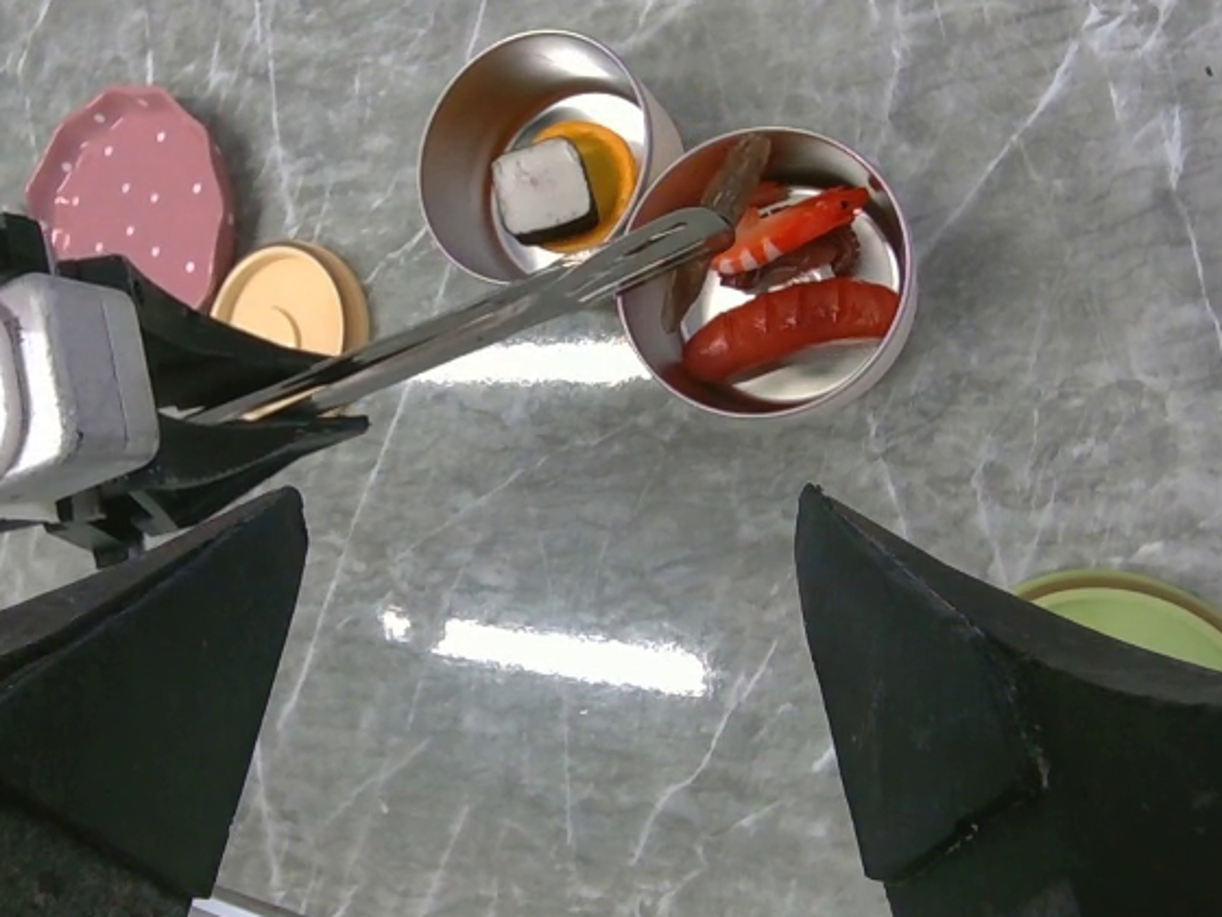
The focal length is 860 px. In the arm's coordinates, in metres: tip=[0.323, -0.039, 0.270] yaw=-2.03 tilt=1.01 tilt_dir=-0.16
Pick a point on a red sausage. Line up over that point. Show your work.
Red sausage: pixel (745, 341)
Where the gripper would land: (816, 480)
Offset right in the image ≈ -0.023 m
Offset up in the image ≈ 0.059 m
Image right, in the arm's axes = (cos(yaw), sin(yaw)) = (cos(-2.03), sin(-2.03)) = (-0.443, -0.896)
Image up, in the arm's axes = (-sin(yaw), cos(yaw)) = (0.896, -0.443)
Move = offset right × image right + offset up × image up = -0.023 × (-0.443, -0.896) + 0.059 × (0.896, -0.443) = (0.063, -0.006) m
Goal = tip + move = (0.323, -0.039) + (0.063, -0.006) = (0.386, -0.045) m
Length of the move = √(0.063² + (-0.006)²) = 0.063 m
Lined up to begin with (within 0.02 m)? 0.063 ≥ 0.02, so no
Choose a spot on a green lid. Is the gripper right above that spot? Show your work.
Green lid: pixel (1129, 605)
Where the gripper would land: (816, 480)
Offset right in the image ≈ 0.117 m
Offset up in the image ≈ -0.046 m
Image right, in the arm's axes = (cos(yaw), sin(yaw)) = (cos(-2.03), sin(-2.03)) = (-0.443, -0.896)
Image up, in the arm's axes = (-sin(yaw), cos(yaw)) = (0.896, -0.443)
Move = offset right × image right + offset up × image up = 0.117 × (-0.443, -0.896) + (-0.046) × (0.896, -0.443) = (-0.093, -0.084) m
Goal = tip + move = (0.323, -0.039) + (-0.093, -0.084) = (0.230, -0.123) m
Length of the move = √((-0.093)² + (-0.084)²) = 0.125 m
Lined up (within 0.02 m)? 0.125 ≥ 0.02, so no
